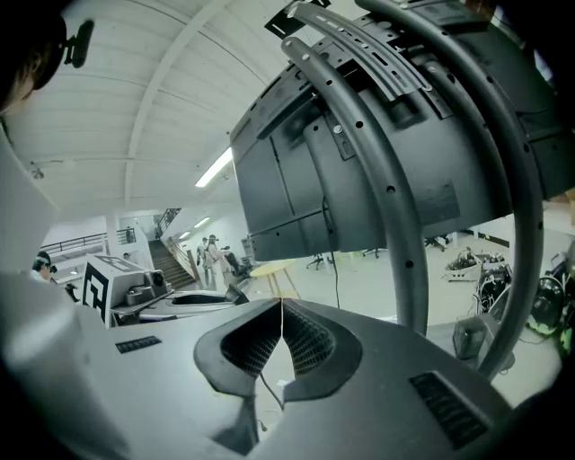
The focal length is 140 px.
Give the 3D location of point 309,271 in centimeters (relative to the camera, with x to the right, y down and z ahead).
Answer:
(56.9, 95.3, 310.2)

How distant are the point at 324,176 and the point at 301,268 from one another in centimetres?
347.9

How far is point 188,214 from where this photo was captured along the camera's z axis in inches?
174.93

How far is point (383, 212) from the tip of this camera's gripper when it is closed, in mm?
158

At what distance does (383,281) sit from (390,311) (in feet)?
2.141

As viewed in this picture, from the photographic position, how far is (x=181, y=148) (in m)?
1.691

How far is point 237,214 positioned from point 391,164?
4905mm

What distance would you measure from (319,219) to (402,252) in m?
0.201

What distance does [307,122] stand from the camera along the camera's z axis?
0.281 m

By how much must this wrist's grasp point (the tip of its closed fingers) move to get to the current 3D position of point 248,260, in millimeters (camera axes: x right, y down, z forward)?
(-1259, 952, 4483)

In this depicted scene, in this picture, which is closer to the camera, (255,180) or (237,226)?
(255,180)

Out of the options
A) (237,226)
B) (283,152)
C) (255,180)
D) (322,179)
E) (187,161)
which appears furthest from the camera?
(237,226)

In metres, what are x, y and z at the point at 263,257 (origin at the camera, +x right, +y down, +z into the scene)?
(-0.075, 0.093, 0.473)

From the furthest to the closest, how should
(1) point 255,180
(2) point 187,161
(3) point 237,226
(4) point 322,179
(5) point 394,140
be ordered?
(3) point 237,226 > (2) point 187,161 > (1) point 255,180 > (4) point 322,179 > (5) point 394,140

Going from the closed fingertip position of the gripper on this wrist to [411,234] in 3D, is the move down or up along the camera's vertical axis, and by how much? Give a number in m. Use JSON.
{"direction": "up", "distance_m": 0.048}

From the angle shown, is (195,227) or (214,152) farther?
(195,227)

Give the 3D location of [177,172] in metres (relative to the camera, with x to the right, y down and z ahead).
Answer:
(-2.096, -1.151, 2.144)

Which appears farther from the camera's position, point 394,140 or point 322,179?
point 322,179

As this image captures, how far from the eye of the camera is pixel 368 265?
2.311 m

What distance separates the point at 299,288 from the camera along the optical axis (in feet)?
7.808

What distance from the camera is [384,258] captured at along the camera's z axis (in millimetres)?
2318

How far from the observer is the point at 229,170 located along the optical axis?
270.8cm

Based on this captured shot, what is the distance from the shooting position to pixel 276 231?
16.28 inches

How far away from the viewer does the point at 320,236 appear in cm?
32.0

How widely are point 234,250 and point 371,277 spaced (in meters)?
4.358

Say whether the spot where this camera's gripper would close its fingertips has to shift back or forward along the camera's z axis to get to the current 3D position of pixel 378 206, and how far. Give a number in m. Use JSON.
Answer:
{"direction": "forward", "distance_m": 0.051}

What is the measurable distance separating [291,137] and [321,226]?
10.55 inches
